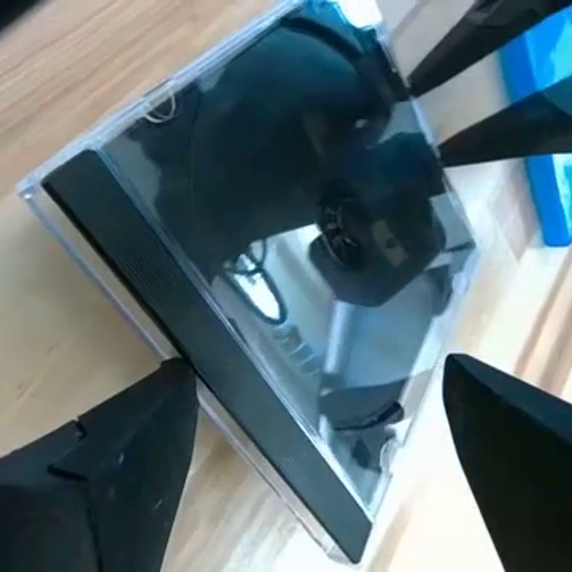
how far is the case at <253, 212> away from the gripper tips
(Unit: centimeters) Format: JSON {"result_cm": 5}
